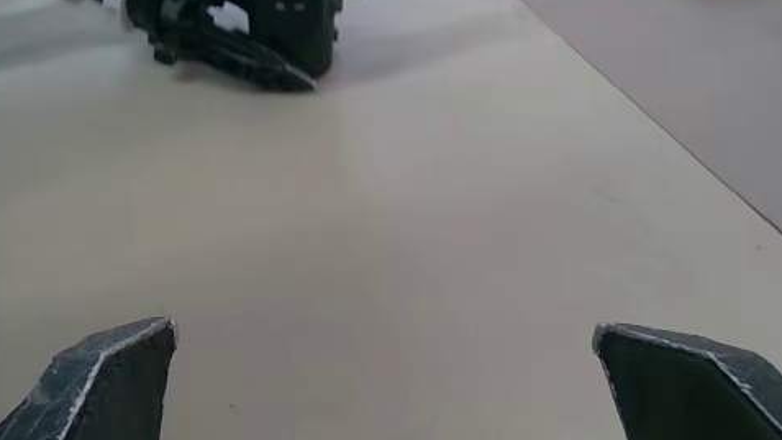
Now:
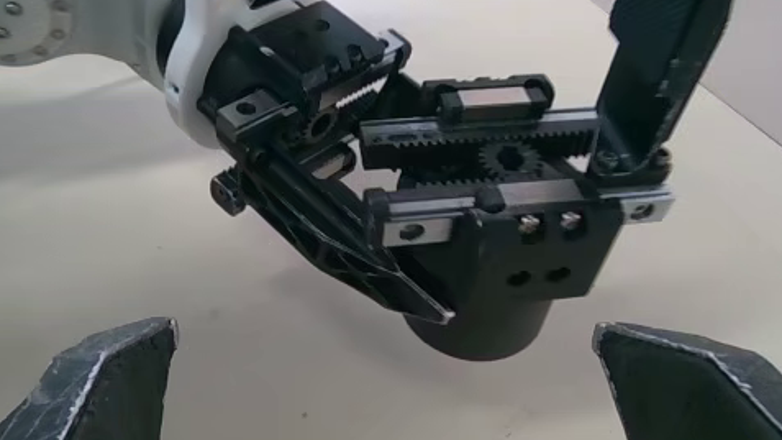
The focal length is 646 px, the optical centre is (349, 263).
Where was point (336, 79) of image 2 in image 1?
moved
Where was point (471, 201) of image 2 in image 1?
moved
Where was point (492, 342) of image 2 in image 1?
moved
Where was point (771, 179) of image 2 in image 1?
[696, 203]
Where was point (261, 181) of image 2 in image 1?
moved
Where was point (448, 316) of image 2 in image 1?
moved
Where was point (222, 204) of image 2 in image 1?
moved
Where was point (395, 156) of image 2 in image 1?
moved
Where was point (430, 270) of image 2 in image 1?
moved
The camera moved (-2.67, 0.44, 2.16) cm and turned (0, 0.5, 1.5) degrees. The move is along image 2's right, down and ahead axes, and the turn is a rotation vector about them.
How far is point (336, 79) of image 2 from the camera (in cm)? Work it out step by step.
Match in image 1: it moved, so can't triangulate
Estimated depth ≈ 18.2 cm
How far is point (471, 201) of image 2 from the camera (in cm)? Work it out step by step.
Match in image 1: it moved, so can't triangulate
Estimated depth ≈ 14.8 cm
